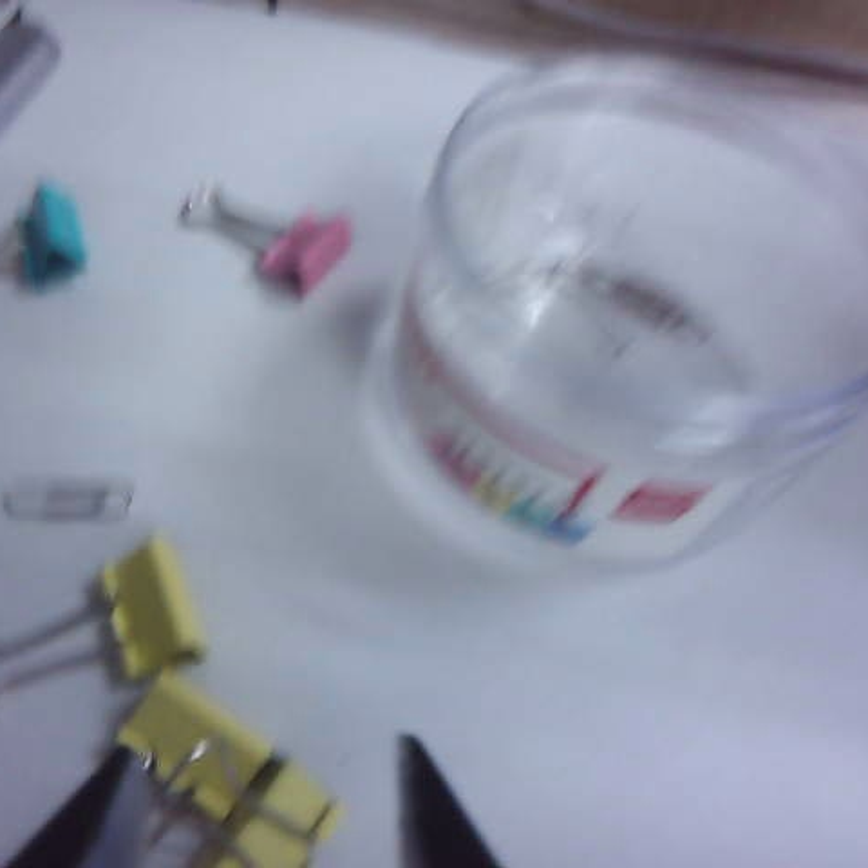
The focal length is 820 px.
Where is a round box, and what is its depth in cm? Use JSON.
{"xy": [626, 326], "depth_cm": 23.1}
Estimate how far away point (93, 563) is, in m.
0.180
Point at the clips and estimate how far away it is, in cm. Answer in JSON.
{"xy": [183, 679], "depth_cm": 16.9}
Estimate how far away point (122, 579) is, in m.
0.173
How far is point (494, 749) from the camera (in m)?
0.166
